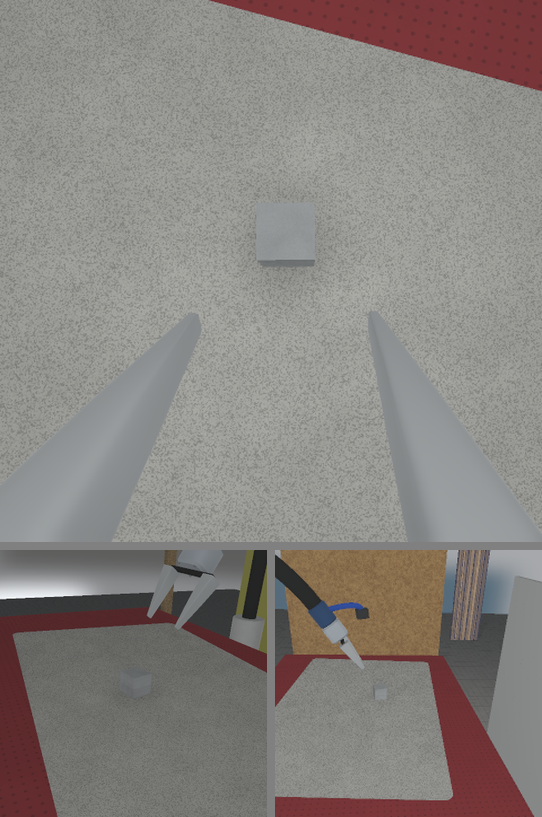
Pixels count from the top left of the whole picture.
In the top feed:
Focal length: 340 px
* **fingers to the cube at <286, 234> forward along the tool axis (mm):** 87
